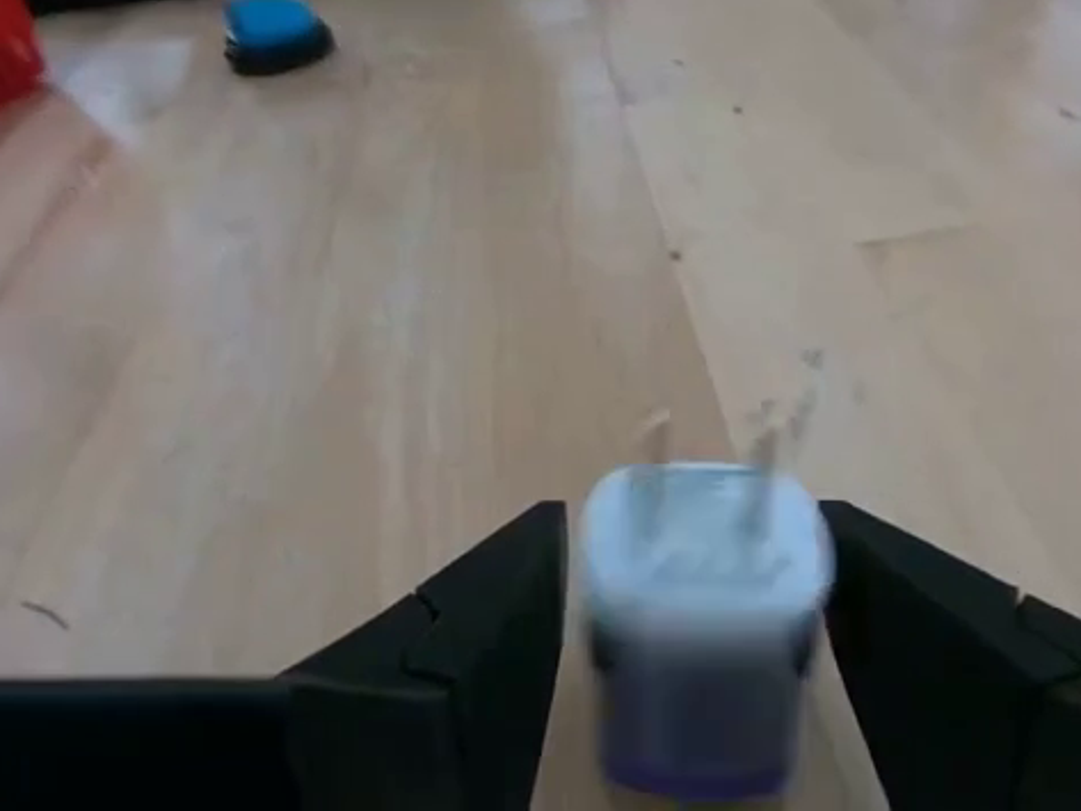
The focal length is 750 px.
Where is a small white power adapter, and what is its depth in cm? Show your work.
Pixel: (709, 549)
Edges: (590, 630), (817, 630)
Size in the image = 817 - 590 = 227 px
Physical size ≈ 2.6 cm
Distance from the camera = focal length × physical size / size in the image = 750 × 2.6 / 227 = 8.6 cm
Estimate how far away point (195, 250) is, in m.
0.217
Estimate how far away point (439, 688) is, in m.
0.057
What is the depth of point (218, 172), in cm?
25.1
